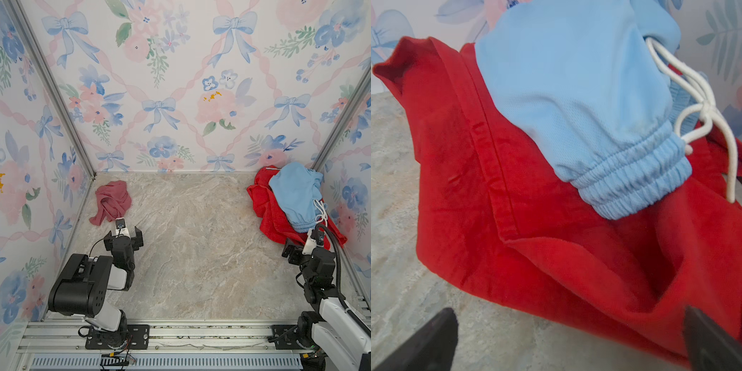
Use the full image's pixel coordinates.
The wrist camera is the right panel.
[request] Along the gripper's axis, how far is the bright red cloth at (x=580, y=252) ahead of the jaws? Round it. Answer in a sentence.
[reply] The approach depth from the fingertips to the bright red cloth at (x=580, y=252) is about 4 centimeters.
